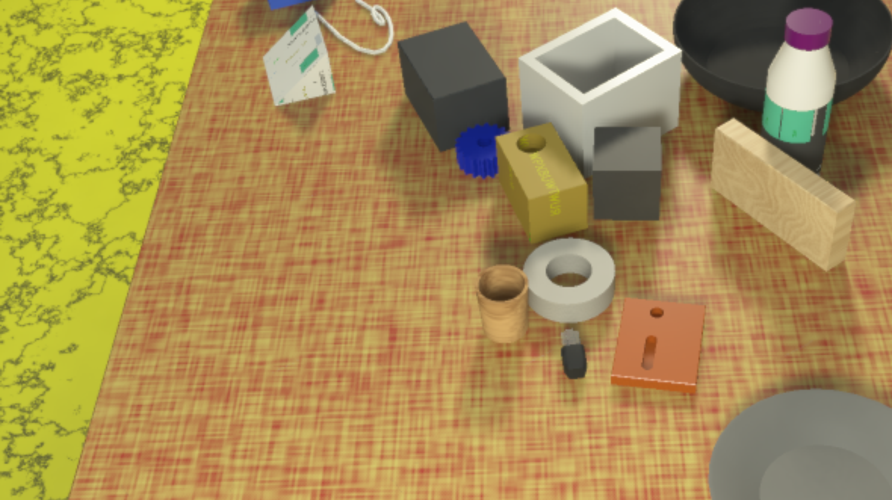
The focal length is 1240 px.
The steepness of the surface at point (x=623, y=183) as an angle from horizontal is 90°.
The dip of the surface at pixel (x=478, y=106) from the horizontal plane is 90°.
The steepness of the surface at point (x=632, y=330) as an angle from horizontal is 0°.
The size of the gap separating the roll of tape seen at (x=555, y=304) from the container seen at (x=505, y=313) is 0.3 in.
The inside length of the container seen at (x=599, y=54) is 3.1 in.
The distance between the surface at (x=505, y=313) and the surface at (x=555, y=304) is 1.6 in.
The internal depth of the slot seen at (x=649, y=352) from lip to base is 0.3 in.
